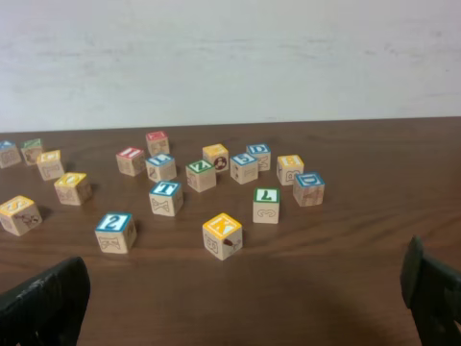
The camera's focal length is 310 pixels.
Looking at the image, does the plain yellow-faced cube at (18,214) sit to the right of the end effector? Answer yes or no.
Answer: No
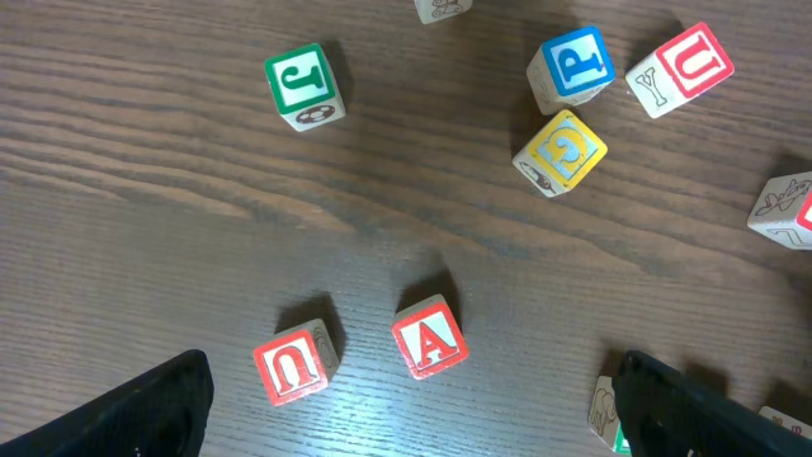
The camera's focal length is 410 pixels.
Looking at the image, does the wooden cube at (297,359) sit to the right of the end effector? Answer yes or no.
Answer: No
